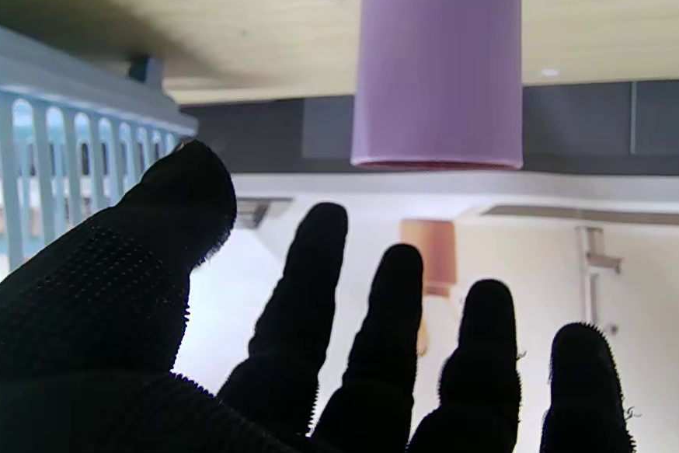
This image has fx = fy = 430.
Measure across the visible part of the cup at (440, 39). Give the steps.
Physical span ≈ 6.0 cm
Opposite edges: (360, 39), (520, 39)
Apparent span = 520 − 360 = 160 px
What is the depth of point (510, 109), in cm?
15.1
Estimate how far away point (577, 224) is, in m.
0.43
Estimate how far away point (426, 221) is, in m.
0.50
